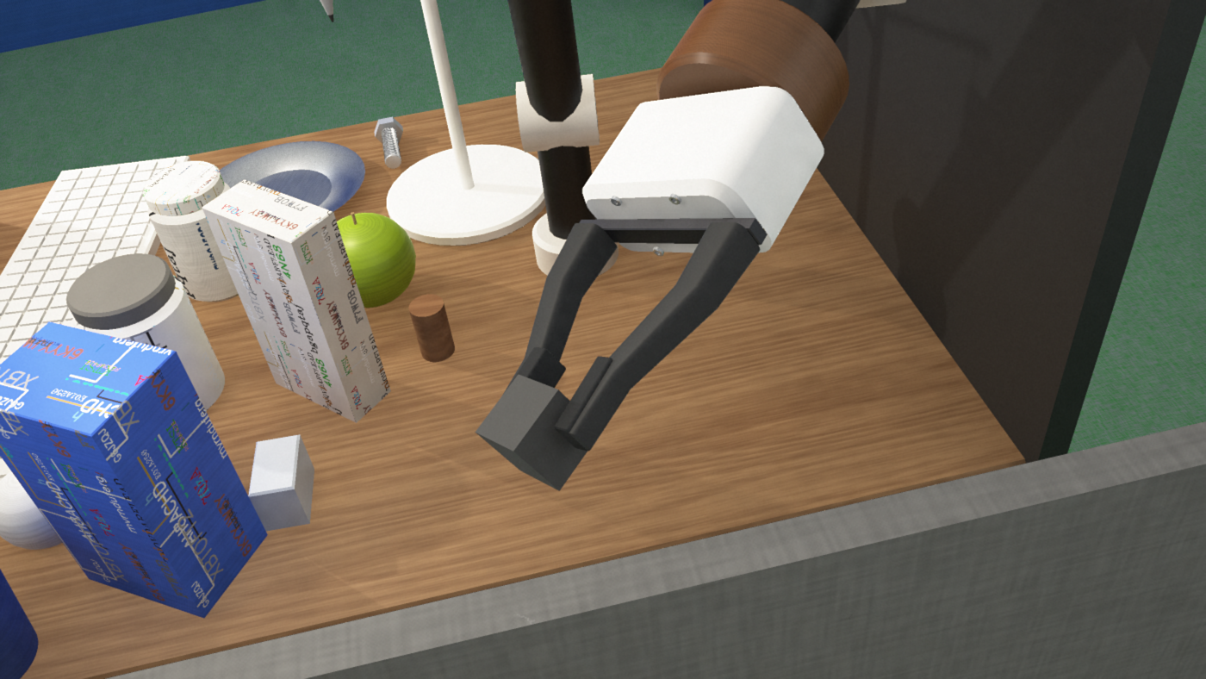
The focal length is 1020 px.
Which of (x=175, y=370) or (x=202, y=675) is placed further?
(x=175, y=370)

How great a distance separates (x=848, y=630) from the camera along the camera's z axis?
0.430 meters

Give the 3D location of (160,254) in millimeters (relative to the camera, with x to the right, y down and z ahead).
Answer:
(-402, -77, 926)

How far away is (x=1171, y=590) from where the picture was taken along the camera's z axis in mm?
468

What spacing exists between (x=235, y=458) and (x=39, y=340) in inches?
7.06

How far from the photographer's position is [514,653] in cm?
38.9

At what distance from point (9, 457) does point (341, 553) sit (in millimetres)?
197

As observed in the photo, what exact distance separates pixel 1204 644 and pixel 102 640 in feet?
2.024

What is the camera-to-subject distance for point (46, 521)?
648 mm

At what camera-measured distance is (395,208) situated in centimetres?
92.3

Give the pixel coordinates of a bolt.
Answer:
(389, 140)

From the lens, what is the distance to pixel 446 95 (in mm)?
871

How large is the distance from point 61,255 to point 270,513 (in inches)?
16.18

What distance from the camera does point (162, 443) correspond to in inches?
22.21

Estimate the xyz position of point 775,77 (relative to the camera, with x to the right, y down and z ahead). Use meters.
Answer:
(0.068, -0.103, 0.401)

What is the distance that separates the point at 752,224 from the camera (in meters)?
0.373

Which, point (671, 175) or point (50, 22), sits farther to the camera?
point (50, 22)

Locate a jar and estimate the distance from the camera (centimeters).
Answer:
[189, 227], 80.8 centimeters

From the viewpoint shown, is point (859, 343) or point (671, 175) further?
point (859, 343)
